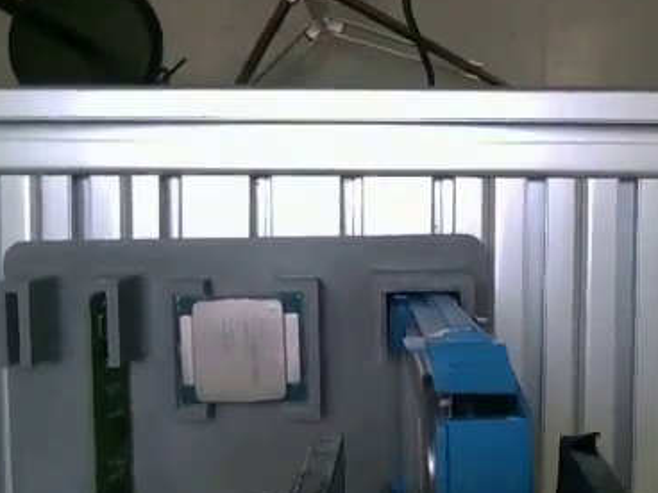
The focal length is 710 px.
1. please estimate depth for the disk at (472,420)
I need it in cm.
14.8
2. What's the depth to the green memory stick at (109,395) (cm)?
29.5
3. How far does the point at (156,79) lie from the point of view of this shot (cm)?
111.5
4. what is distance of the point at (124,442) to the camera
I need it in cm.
30.1
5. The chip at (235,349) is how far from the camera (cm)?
29.0
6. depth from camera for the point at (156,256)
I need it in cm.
30.1
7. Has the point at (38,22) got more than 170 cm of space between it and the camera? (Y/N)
N
